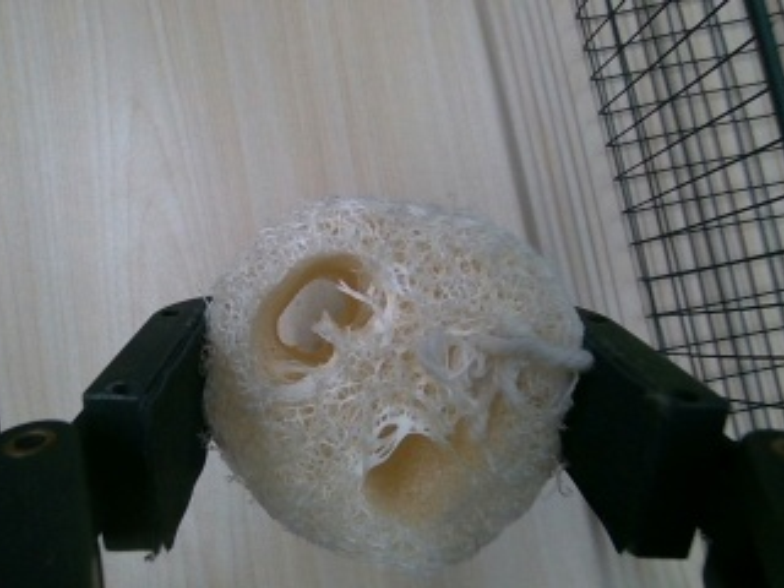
- What's the grasp width for the loofah? I need it in inches. Round it.
- 2 inches.
- The loofah — depth? I need it in inches. Round it.
- 3 inches.
